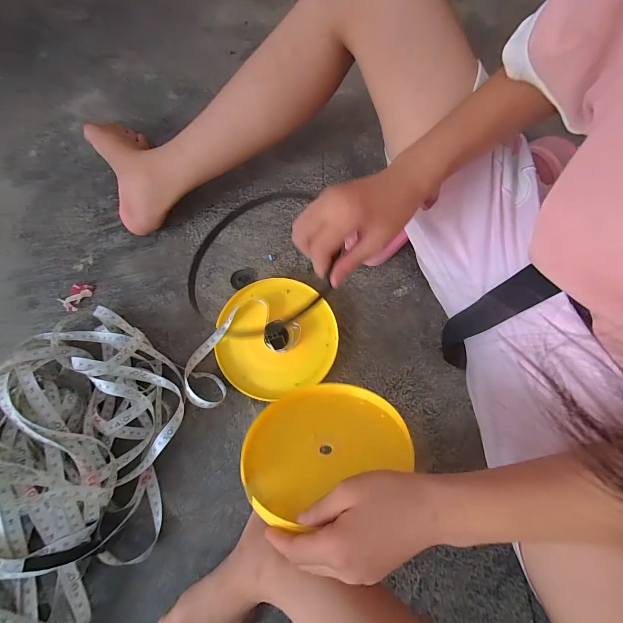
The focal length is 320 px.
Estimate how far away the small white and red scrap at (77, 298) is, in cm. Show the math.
Edge pixels: (65, 311), (92, 285)
True size ≈ 4.9 cm
Apparent size = sqrt((92 - 65)^2 + (311 - 285)^2) = 37 px
Depth = focal length * true size / apparent size = 320 * 4.9 / 37 = 42.4 cm
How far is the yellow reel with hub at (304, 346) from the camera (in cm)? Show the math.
Edge pixels: (214, 348), (338, 348)
True size ≈ 15.5 cm
Apparent size = 338 - 214 = 124 px
Depth = focal length * true size / apparent size = 320 * 15.5 / 124 = 40.0 cm
